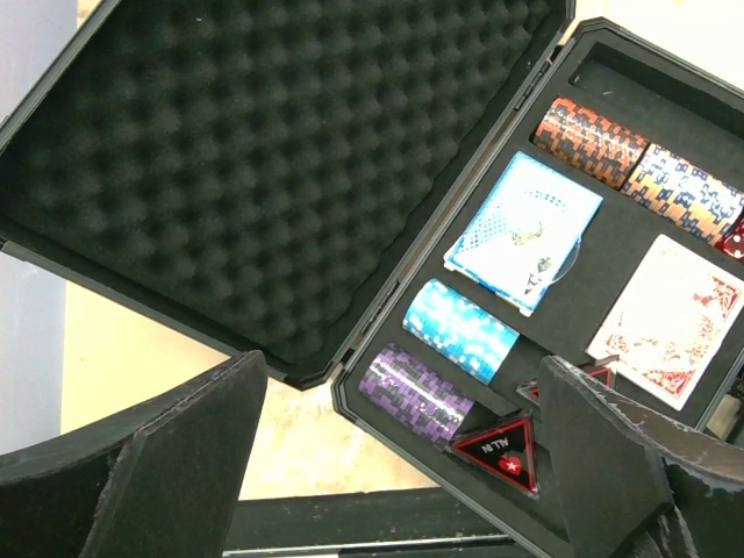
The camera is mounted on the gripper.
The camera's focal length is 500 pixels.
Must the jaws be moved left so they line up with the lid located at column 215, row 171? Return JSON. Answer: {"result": true}
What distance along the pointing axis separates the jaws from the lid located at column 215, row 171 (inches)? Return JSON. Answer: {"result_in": 5.9}
